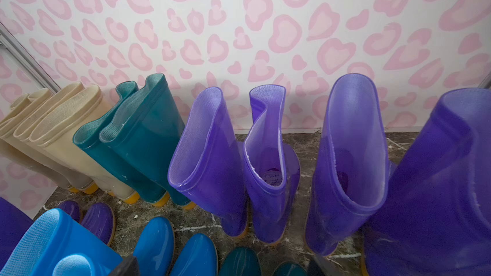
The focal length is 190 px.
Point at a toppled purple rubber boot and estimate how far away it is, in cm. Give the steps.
Location: (99, 221)
Endpoints: (88, 209), (114, 230)
Span in pixels = √((114 − 88)² + (230 − 209)²) = 33 px
True span ≈ 9.1 cm
Distance = focal length × true span / span in pixels = 190 × 9.1 / 33 = 52.4 cm
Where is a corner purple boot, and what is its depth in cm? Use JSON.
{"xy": [205, 171], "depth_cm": 22.9}
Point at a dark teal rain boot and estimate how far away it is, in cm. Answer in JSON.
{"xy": [141, 134], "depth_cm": 32.4}
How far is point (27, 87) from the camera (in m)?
0.64
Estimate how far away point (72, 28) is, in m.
0.53
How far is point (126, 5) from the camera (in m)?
0.46
